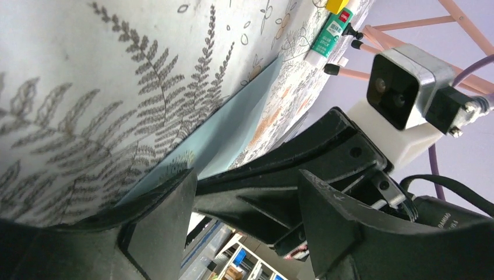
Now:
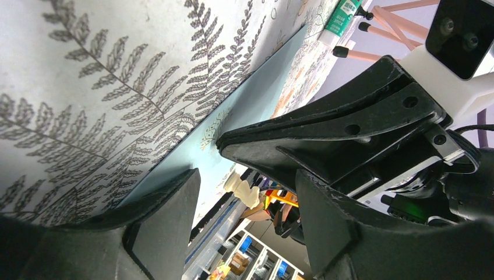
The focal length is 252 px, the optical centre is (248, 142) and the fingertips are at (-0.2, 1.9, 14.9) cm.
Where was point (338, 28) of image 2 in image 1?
[324, 49]
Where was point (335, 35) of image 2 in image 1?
[322, 56]
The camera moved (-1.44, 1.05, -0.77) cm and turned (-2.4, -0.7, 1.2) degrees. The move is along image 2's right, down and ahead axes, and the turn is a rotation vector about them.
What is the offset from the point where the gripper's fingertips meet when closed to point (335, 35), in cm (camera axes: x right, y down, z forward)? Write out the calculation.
Match in image 1: (322, 56)
Lens distortion: small, but there's too little parallax to triangulate reliably
Depth ≈ 25.9 cm
Right of the camera ≈ 9.1 cm
Down from the camera ≈ -11.1 cm
From the fingertips = (right, down, depth) - fingertips = (9.1, -11.1, 25.9) - (-0.2, 1.9, 14.9) = (9.3, -13.0, 11.0) cm
Would the fingertips close on that exact spot? no
